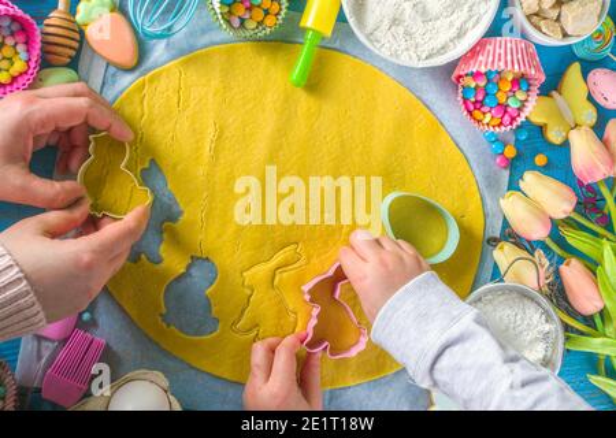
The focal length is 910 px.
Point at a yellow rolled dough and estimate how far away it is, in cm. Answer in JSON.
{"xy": [294, 138], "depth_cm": 70.6}
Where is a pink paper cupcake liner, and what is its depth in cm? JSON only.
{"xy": [500, 62], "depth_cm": 69.2}
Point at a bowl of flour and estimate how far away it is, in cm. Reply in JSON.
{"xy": [522, 322], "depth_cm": 68.9}
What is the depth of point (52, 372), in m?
0.667
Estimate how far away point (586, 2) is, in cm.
70.1
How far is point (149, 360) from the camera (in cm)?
68.9
